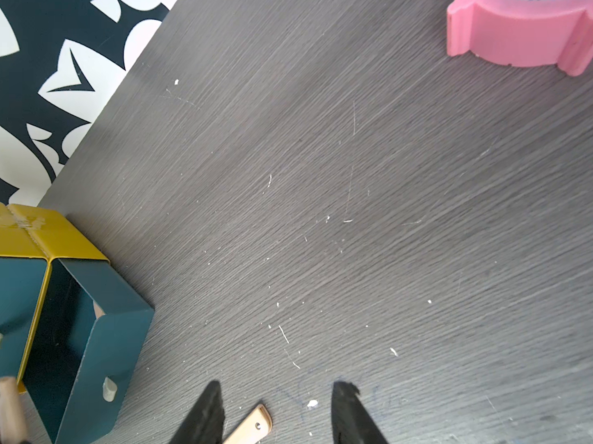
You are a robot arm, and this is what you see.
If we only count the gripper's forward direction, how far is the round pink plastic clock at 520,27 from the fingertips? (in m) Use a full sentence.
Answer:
The axial distance from the jaws to the round pink plastic clock at 520,27 is 0.123 meters.
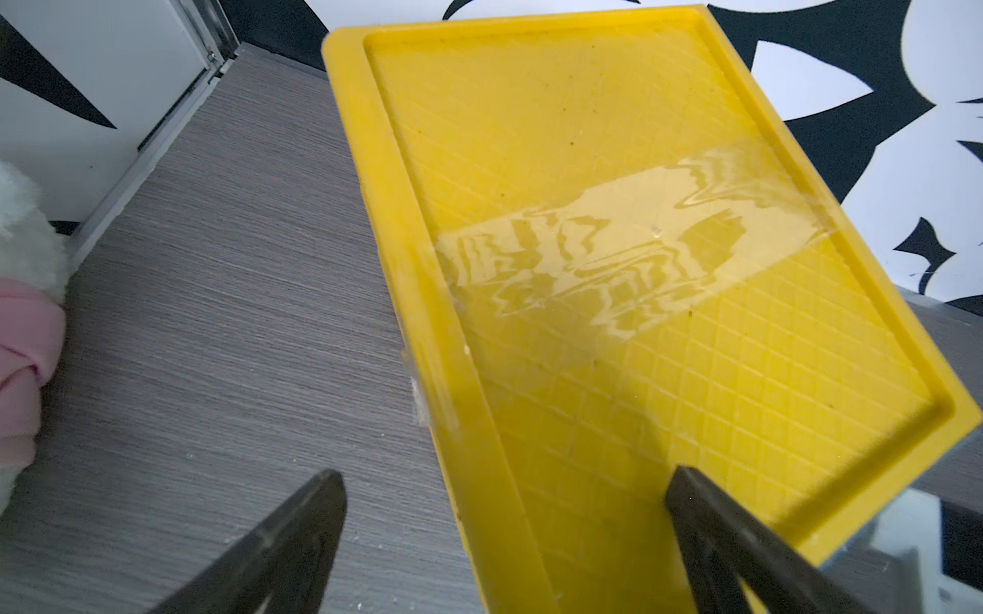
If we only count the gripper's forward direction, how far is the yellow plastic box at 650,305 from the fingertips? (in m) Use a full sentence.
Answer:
The axial distance from the jaws to the yellow plastic box at 650,305 is 0.038 meters.
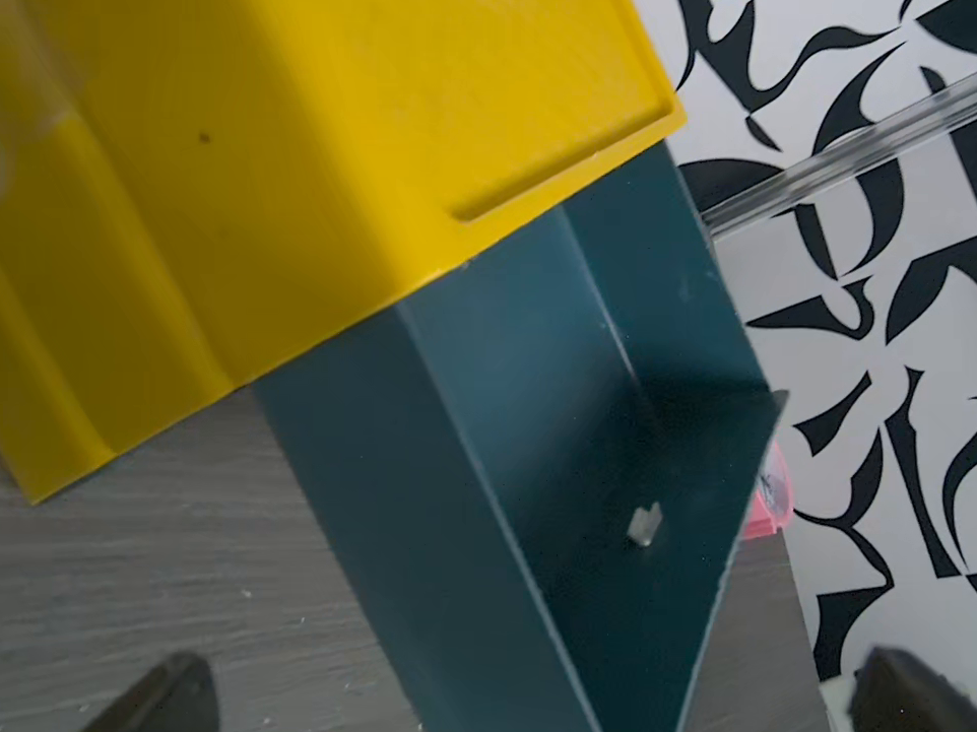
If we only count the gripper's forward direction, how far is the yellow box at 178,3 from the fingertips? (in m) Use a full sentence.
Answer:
The axial distance from the jaws to the yellow box at 178,3 is 0.081 meters.
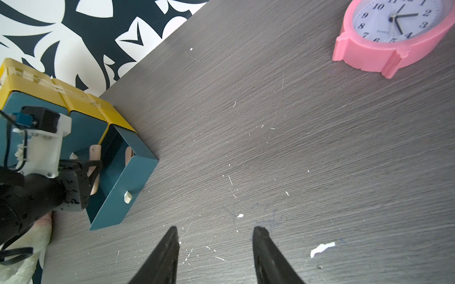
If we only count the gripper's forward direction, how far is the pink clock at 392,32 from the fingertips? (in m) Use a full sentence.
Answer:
The axial distance from the jaws to the pink clock at 392,32 is 0.161 meters.
